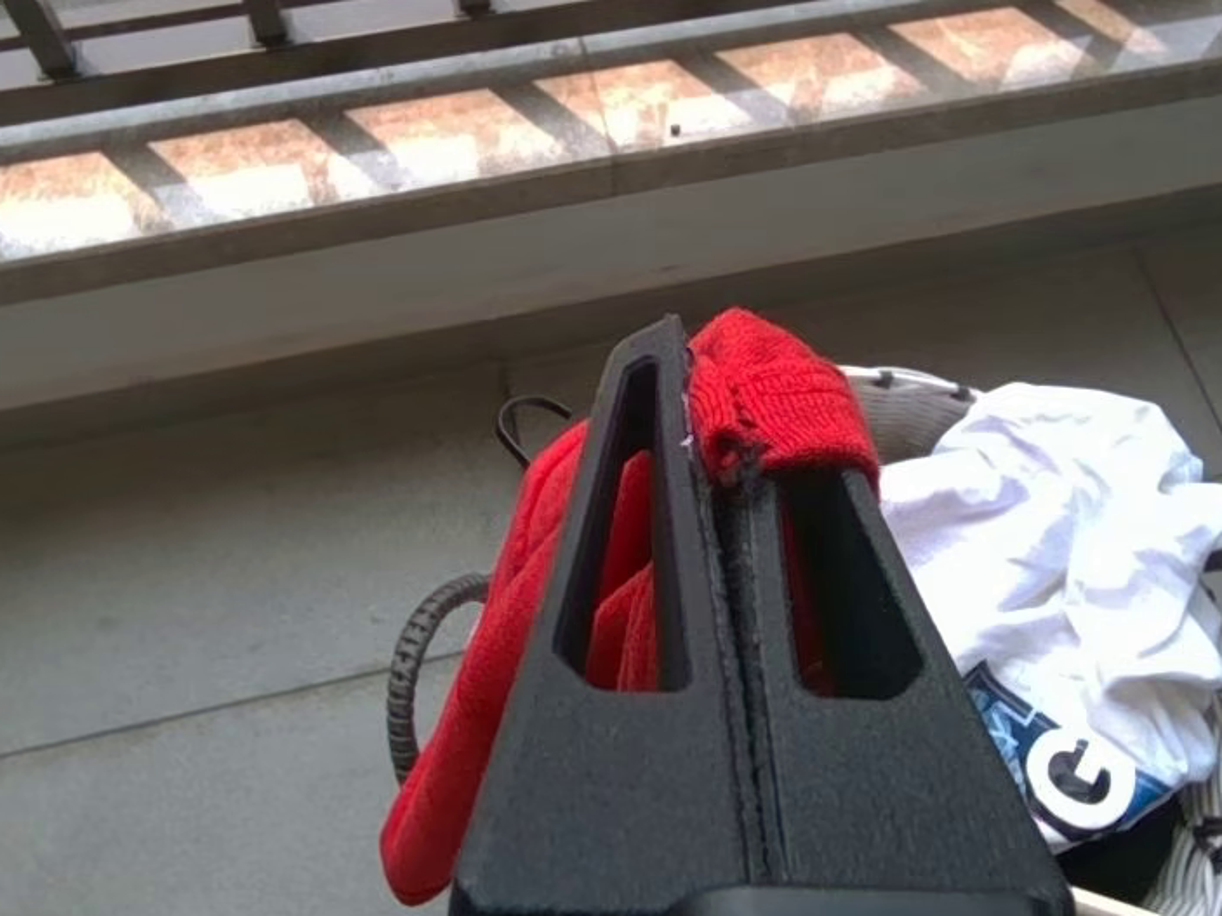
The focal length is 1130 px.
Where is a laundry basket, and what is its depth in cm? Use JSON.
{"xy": [1160, 864], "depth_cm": 54.5}
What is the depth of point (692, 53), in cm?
79.0
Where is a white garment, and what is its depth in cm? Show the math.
Location: (1059, 522)
Edges: (1004, 386), (1209, 773)
Size in the image = sqrt((1209 - 1004)^2 + (773 - 386)^2) = 438 px
Physical size: about 21.1 cm
Distance = focal length * physical size / size in the image = 1130 * 21.1 / 438 = 54.4 cm
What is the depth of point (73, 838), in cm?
83.7
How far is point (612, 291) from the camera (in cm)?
94.8
